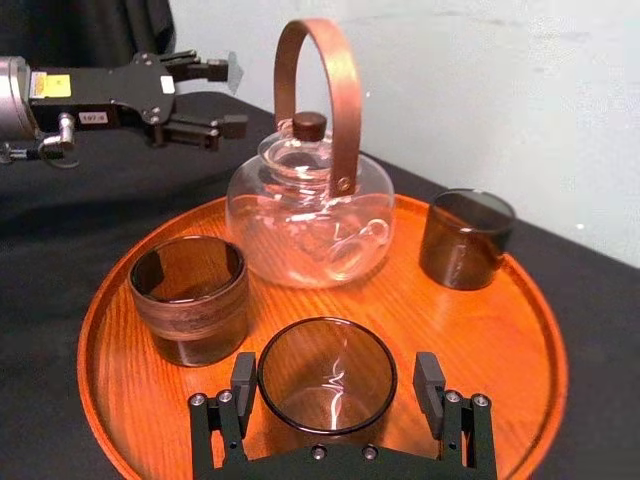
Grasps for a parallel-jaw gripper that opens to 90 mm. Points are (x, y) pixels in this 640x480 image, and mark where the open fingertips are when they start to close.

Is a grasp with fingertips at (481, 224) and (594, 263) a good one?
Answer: No

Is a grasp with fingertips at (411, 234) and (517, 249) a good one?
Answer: Yes

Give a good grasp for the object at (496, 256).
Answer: [[412, 226], [519, 250]]

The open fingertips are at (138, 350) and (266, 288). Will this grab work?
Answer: Yes

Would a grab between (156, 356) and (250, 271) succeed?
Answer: Yes

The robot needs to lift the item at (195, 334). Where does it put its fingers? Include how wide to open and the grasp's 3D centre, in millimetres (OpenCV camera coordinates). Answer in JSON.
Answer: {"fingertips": [[123, 317], [261, 286]], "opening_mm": 90, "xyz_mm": [-84, 37, 262]}

